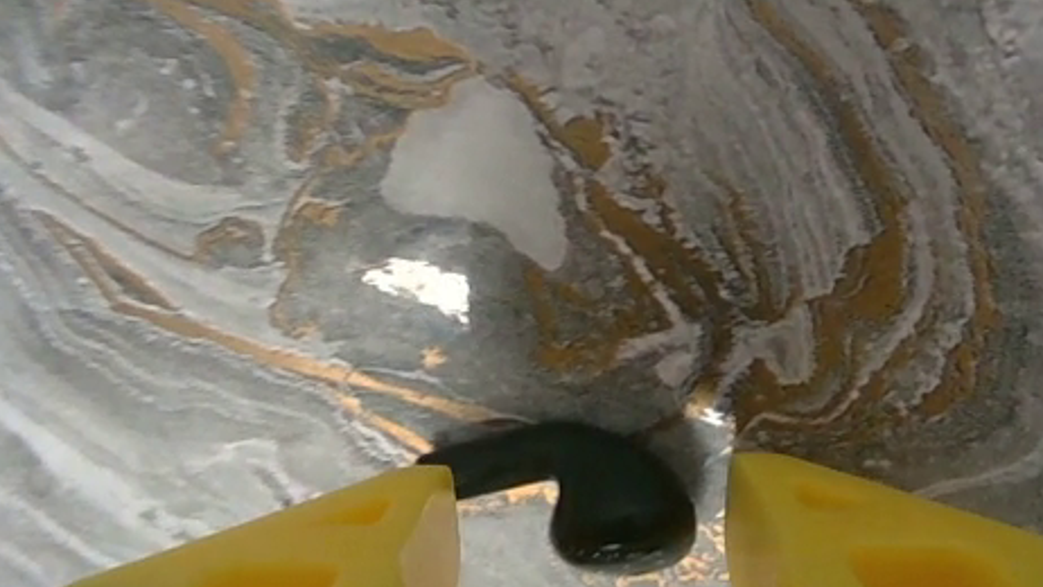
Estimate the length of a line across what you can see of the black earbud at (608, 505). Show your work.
Actual size ≈ 2.6 cm
Edges: (486, 433), (686, 551)
Size in the image = √((686 - 486)² + (551 - 433)²) = 232 px
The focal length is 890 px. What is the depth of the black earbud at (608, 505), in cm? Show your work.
Distance from the camera = focal length × actual size / size in the image = 890 × 2.6 / 232 = 10.0 cm
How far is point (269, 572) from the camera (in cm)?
7.1
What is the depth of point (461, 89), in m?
0.091
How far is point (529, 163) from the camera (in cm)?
9.2
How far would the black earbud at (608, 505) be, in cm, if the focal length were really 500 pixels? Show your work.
Distance from the camera = focal length × actual size / size in the image = 500 × 2.6 / 232 = 5.6 cm
